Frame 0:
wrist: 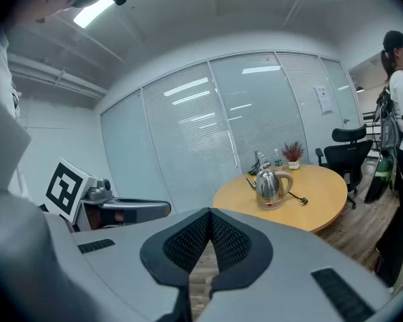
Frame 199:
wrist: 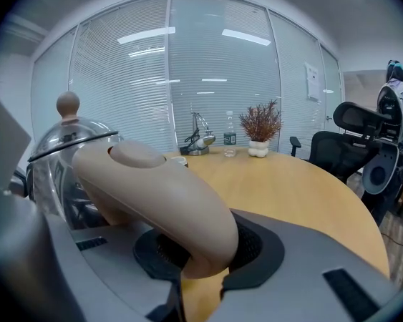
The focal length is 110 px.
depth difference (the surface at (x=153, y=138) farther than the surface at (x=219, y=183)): 0.51 meters
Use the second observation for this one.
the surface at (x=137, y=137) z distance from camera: 0.81 meters
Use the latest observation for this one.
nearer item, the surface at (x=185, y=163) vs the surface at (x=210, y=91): The surface at (x=185, y=163)
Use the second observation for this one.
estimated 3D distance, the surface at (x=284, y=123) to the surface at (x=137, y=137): 1.43 meters
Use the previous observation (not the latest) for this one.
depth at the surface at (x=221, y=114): 1.28 meters
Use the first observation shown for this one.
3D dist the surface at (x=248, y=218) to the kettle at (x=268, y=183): 0.51 meters
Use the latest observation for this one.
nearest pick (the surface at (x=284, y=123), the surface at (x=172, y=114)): The surface at (x=172, y=114)
